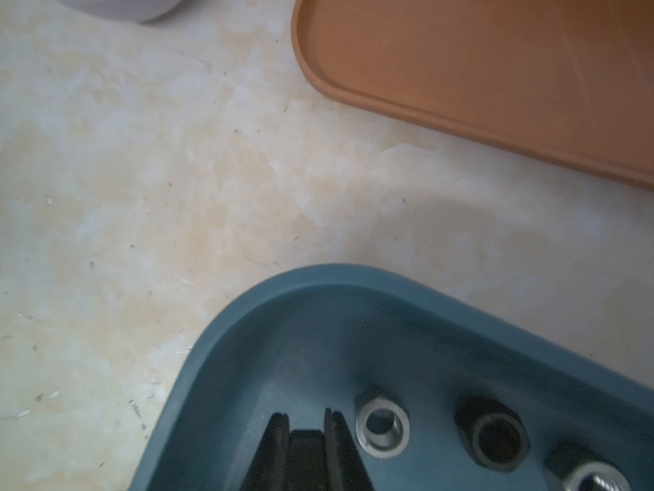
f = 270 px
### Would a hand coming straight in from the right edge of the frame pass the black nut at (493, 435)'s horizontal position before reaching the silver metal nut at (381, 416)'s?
yes

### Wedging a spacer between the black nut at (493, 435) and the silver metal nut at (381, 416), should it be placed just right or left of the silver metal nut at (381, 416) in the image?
right

